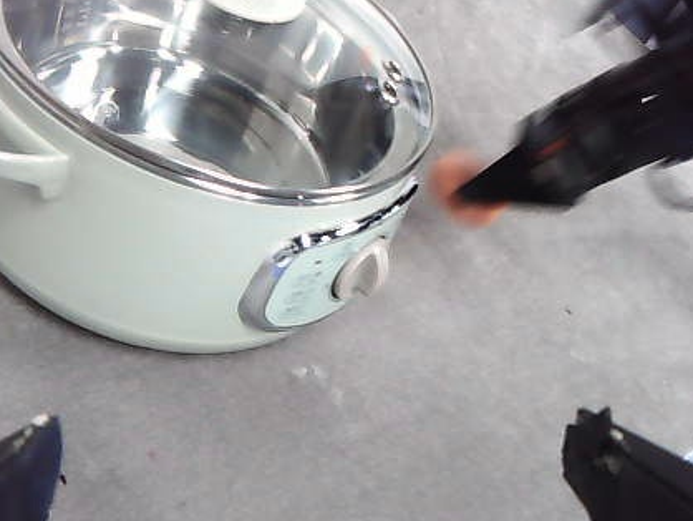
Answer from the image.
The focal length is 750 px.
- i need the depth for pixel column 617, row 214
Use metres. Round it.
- 0.71 m.
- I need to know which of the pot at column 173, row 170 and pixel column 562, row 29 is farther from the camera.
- Pixel column 562, row 29.
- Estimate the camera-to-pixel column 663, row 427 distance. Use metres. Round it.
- 0.54 m.
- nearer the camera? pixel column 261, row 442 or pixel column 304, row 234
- Pixel column 304, row 234.
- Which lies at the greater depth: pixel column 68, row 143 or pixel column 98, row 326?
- Pixel column 98, row 326.
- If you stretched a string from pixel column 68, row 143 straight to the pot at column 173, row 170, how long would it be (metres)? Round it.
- 0.04 m.
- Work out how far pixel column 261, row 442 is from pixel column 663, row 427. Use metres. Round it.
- 0.31 m.
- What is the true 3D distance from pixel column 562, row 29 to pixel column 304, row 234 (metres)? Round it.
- 0.73 m.
